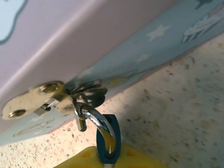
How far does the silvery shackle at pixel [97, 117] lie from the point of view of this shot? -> 0.068 m
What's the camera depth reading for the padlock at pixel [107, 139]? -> 0.071 m
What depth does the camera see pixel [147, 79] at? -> 0.097 m
